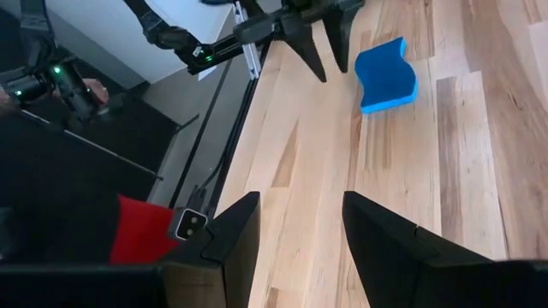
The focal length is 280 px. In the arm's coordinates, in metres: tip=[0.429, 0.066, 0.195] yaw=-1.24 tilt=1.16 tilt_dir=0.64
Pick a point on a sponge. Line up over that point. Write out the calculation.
Sponge: pixel (386, 73)
Going straight down, the gripper lands at: (424, 301)
Offset right in the image ≈ 0.042 m, ignoring height (the point only appears left of the landing spot because of the viewpoint)
Offset up in the image ≈ 0.261 m
Image right, in the arm's axes = (cos(yaw), sin(yaw)) = (cos(-1.24), sin(-1.24)) = (0.325, -0.946)
Image up, in the arm's axes = (-sin(yaw), cos(yaw)) = (0.946, 0.325)
Move = offset right · image right + offset up · image up = 0.042 · (0.325, -0.946) + 0.261 · (0.946, 0.325) = (0.261, 0.045) m
Target = tip + move = (0.429, 0.066) + (0.261, 0.045) = (0.690, 0.111) m
Distance to move = √(0.261² + 0.045²) = 0.265 m
Lined up before moving (within 0.02 m)? 0.265 ≥ 0.02, so no
